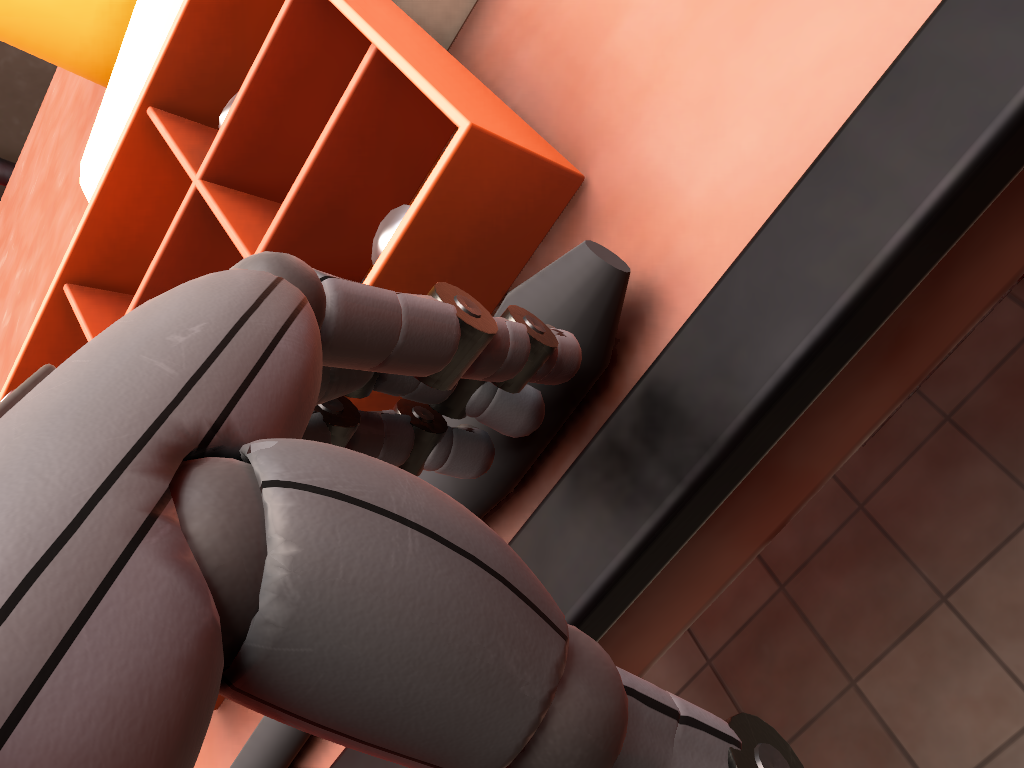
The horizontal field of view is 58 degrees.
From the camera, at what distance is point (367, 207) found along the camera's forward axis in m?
0.267

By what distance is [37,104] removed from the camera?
8.100ft

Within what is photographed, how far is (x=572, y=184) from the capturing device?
0.238 m

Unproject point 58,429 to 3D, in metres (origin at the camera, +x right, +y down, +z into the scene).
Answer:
(-0.038, 0.004, 0.077)

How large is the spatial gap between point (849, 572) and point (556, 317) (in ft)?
3.195

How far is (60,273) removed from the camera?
33.0 cm

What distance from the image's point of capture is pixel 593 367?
0.201 metres

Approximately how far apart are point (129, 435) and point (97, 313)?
0.910ft

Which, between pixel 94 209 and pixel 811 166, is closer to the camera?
pixel 811 166

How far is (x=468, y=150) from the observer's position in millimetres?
210

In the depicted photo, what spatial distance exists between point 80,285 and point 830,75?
269 millimetres

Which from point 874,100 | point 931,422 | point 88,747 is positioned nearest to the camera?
point 88,747

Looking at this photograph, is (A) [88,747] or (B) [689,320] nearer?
(A) [88,747]

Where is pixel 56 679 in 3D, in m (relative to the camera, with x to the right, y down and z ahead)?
(-0.030, 0.019, 0.061)

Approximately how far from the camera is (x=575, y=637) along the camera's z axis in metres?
0.097

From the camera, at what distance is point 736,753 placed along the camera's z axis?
10.4 centimetres

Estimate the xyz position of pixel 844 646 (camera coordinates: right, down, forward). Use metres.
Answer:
(0.376, 0.297, 1.044)

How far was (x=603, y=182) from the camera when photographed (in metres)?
0.234

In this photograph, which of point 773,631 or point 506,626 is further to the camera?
point 773,631

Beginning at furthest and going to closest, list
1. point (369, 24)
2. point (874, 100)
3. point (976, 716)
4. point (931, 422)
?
point (931, 422), point (976, 716), point (369, 24), point (874, 100)

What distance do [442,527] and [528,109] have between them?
20.6cm

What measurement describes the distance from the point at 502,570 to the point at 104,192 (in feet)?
0.924

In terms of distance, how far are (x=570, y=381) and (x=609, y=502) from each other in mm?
28
